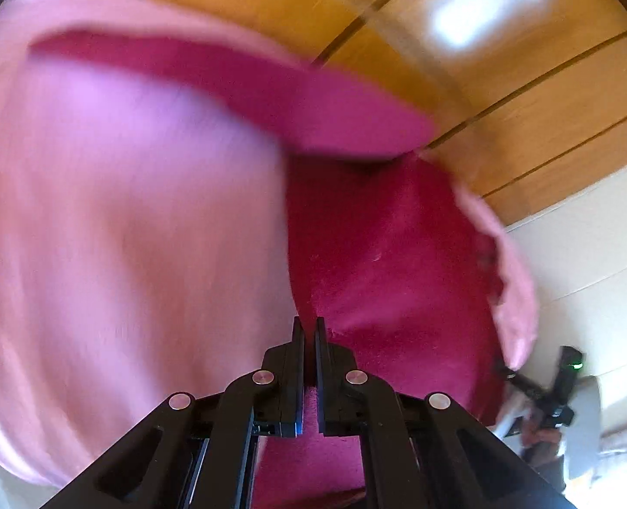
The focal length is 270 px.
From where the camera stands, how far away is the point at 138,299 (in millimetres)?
104

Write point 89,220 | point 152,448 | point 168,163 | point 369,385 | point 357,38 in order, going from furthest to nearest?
point 357,38 > point 168,163 > point 89,220 > point 369,385 > point 152,448

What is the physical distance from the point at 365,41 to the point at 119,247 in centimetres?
47.8

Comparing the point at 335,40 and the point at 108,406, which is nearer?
the point at 108,406

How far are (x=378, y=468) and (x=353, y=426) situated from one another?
2.2cm

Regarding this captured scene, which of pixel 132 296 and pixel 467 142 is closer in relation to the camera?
pixel 132 296

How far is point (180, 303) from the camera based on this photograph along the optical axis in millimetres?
117

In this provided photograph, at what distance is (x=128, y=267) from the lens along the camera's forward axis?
0.10 meters

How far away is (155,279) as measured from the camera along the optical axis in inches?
4.43

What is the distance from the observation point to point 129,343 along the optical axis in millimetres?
94

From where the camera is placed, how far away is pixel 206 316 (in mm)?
123

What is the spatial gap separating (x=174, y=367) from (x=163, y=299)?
3.3 cm

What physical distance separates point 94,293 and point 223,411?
3.34 inches

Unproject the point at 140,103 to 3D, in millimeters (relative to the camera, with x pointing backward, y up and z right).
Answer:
(-133, 106, -120)

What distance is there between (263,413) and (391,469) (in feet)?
0.13

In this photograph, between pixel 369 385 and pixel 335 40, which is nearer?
pixel 369 385

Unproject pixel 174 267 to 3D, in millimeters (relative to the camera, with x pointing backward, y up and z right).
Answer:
(-121, -6, -70)

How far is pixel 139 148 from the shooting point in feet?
0.41

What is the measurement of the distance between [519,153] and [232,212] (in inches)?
31.51

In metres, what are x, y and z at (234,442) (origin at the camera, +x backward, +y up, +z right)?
(-0.049, -0.044, -0.019)

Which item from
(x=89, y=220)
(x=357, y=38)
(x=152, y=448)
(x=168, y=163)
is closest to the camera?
(x=152, y=448)

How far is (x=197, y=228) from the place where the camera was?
0.448ft

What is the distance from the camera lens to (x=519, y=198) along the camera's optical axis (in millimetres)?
739
